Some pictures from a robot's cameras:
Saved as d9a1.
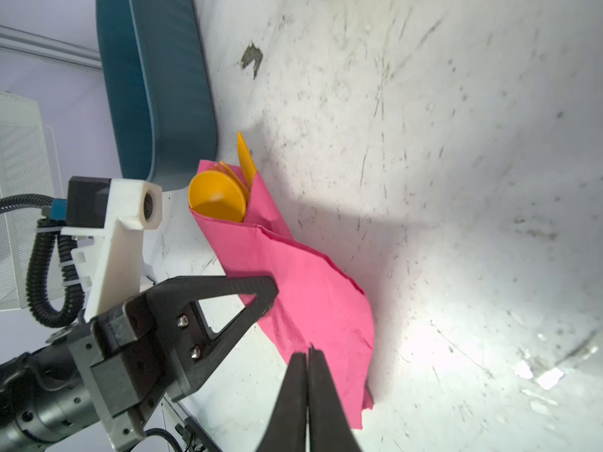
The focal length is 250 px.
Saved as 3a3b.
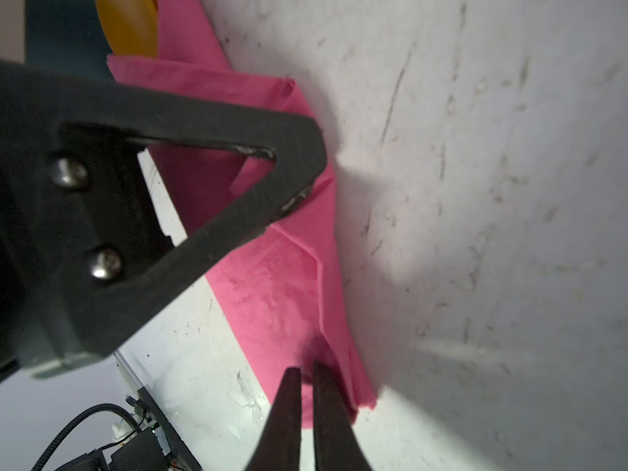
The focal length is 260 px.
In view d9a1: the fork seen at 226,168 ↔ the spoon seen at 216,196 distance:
2.0 cm.
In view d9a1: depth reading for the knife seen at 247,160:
19.7 cm.
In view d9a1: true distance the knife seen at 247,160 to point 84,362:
14.7 cm.
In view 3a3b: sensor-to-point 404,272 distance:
7.9 cm.
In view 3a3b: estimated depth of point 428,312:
7.8 cm.
